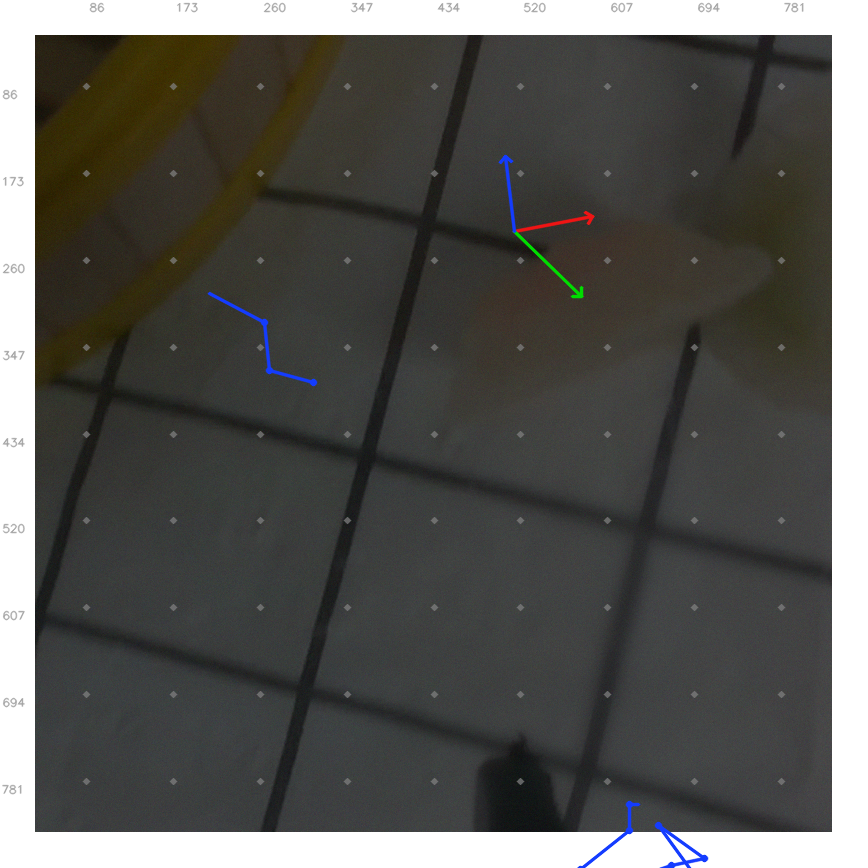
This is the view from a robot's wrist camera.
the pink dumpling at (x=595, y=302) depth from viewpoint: 0.20m
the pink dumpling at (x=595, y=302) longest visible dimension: 0.05m
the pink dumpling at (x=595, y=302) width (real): 0.02m
